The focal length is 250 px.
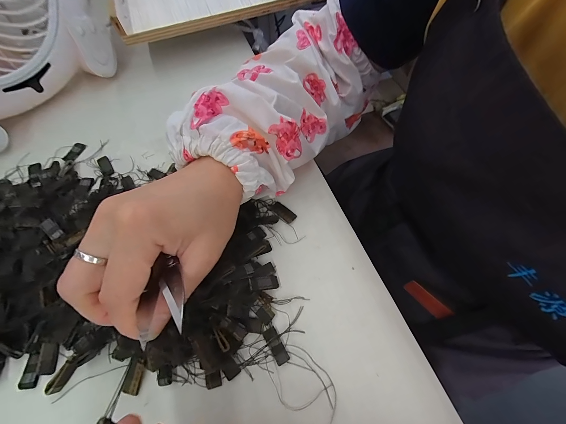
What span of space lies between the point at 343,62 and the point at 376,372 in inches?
9.93

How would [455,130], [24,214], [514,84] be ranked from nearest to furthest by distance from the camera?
[514,84] < [455,130] < [24,214]

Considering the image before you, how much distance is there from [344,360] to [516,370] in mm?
310

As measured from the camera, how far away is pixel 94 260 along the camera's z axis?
0.127 meters

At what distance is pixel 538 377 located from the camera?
0.320 meters

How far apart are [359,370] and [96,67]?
0.401 metres

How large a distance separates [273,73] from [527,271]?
0.741 feet

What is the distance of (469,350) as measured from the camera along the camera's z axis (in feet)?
1.042

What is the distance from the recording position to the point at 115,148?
266mm

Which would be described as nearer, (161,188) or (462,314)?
(161,188)

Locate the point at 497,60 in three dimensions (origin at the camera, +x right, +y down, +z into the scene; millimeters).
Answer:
(110, -78, 130)

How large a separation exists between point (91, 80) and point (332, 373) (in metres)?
0.409

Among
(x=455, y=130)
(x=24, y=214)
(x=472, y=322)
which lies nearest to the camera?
(x=455, y=130)

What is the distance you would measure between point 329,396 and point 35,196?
0.291 meters

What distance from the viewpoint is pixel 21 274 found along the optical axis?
18.5 cm

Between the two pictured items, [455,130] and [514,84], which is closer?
[514,84]

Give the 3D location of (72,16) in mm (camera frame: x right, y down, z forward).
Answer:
(-221, -205, 266)

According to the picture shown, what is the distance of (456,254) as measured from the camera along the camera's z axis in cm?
21.7

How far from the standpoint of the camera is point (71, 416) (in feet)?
0.543

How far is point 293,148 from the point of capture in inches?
6.85

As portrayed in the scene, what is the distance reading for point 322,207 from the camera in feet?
0.736

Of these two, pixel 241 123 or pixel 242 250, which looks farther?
pixel 242 250

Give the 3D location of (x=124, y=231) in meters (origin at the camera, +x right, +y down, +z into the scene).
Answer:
(-0.074, 0.009, 0.118)
